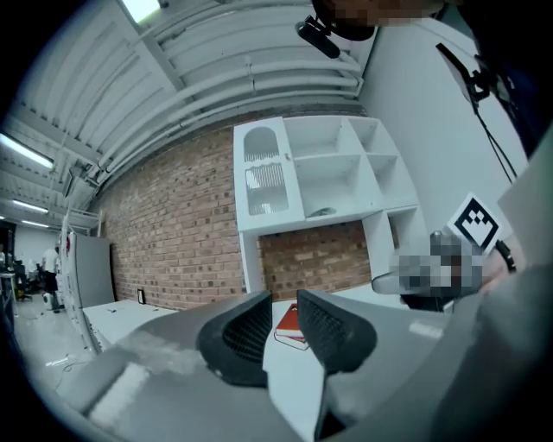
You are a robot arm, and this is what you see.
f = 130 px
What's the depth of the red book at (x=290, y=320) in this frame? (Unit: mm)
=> Estimated at 477 mm.
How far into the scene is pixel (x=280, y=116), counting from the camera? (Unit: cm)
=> Estimated at 101.8 cm.
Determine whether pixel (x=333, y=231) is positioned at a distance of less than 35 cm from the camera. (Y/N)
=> N.
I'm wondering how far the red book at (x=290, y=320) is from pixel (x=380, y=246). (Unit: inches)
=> Close to 22.6 in.
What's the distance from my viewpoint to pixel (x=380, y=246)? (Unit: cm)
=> Pixel (x=380, y=246) sits about 58.2 cm away.
